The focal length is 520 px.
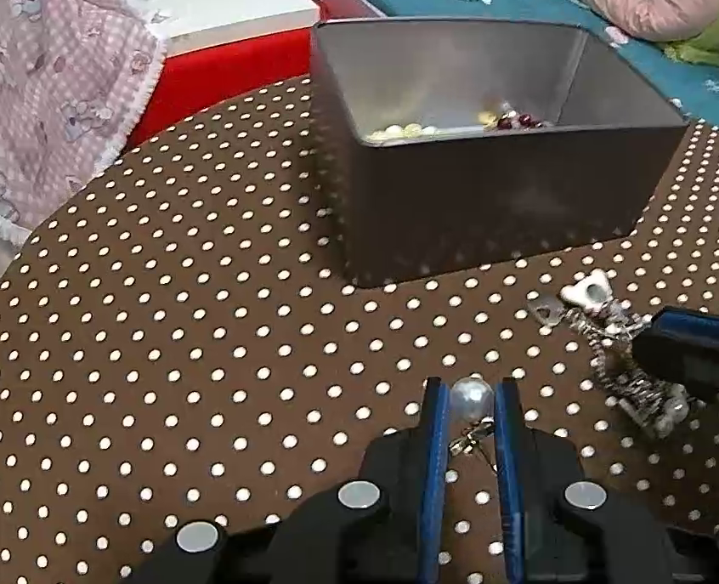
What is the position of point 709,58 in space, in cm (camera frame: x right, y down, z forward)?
(86.0, -59.8, 100.3)

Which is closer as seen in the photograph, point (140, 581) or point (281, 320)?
point (140, 581)

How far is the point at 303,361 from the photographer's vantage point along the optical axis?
18.3 centimetres

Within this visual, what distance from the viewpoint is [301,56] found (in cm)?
112.3

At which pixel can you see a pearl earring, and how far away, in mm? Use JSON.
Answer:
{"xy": [472, 399], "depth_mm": 122}

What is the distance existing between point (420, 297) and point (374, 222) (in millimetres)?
41

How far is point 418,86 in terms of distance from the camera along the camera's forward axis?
241 mm

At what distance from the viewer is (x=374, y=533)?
7.8 cm

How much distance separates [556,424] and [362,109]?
0.170 metres

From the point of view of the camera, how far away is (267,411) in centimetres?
17.1

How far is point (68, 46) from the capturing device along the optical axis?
81.9 cm

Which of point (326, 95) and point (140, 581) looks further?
point (326, 95)

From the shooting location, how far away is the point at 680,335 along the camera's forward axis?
5.53 inches

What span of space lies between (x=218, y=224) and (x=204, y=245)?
13mm

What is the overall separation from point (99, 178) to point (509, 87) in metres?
0.219

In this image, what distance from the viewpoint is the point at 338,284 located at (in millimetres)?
205

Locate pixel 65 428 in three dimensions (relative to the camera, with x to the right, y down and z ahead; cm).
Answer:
(-10.8, 4.9, 16.1)

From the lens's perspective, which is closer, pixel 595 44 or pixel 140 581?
pixel 140 581
